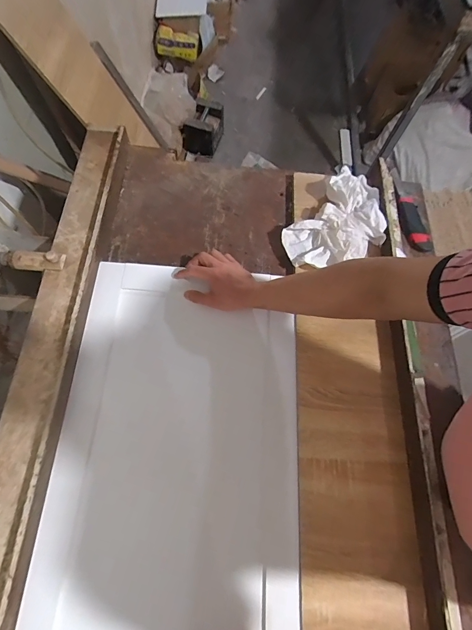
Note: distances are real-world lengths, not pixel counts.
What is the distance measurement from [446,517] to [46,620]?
60.8 centimetres

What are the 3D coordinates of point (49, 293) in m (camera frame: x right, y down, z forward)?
(-0.340, -0.039, 0.583)

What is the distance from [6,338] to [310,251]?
1.094m

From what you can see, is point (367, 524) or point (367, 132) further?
point (367, 132)

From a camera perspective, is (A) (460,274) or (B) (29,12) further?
(B) (29,12)

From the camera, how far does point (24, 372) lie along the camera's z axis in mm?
537

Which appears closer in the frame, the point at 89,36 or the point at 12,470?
the point at 12,470

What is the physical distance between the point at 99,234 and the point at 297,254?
393 millimetres

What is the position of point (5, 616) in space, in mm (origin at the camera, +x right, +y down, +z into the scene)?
(-298, 389, 412)

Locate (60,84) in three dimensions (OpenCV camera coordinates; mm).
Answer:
(-517, -679, 941)

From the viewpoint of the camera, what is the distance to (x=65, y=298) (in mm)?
584

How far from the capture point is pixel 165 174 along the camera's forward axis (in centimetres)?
74.4

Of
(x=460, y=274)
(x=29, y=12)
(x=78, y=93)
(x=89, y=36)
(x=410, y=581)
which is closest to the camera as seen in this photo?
(x=460, y=274)

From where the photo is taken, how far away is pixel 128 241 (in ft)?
2.185

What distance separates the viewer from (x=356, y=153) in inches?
72.29

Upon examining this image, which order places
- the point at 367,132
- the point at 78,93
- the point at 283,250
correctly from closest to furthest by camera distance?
the point at 283,250 → the point at 78,93 → the point at 367,132

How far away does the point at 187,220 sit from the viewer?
2.247 ft

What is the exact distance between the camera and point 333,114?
6.198ft

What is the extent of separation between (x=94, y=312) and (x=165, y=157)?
1.357ft

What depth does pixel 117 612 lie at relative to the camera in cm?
45.3

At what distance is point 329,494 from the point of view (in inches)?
19.59

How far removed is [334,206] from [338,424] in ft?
1.396

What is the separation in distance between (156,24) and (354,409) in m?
2.353
